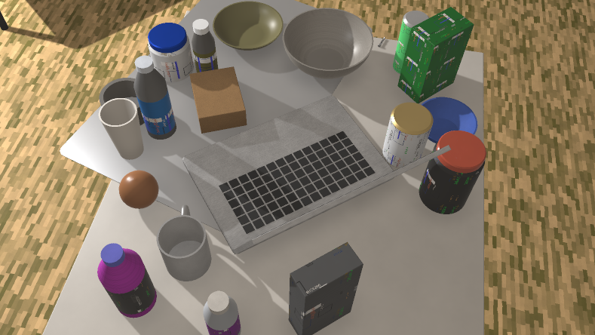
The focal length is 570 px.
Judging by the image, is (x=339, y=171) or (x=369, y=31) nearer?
(x=339, y=171)

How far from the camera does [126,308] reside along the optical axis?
86.1 cm

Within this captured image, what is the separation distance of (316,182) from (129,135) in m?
0.34

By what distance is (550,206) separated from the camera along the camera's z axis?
1.84 m

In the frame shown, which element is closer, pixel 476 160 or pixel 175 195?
pixel 476 160

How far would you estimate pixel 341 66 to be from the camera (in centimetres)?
121.4

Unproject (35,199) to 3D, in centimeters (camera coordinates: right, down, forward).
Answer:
(-82.8, 10.1, 180.7)

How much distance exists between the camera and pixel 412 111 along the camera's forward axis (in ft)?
3.31

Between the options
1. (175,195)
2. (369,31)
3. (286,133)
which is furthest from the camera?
(369,31)

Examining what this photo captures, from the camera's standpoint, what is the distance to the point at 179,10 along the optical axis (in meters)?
2.34

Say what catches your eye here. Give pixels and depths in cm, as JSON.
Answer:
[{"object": "cup", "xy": [124, 133], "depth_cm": 99.2}, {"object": "mug", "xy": [182, 243], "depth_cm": 96.7}, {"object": "jar", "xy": [170, 51], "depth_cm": 111.1}, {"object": "can", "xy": [406, 133], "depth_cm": 98.5}]

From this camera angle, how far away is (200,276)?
93.4 cm

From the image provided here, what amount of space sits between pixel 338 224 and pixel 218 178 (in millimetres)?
231

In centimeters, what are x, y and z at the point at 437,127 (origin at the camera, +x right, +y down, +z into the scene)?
(27.4, -7.9, 112.6)

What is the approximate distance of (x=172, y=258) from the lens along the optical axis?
865mm

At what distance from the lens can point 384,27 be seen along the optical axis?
230.6cm

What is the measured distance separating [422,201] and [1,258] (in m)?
1.30

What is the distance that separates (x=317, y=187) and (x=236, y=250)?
19.8 centimetres
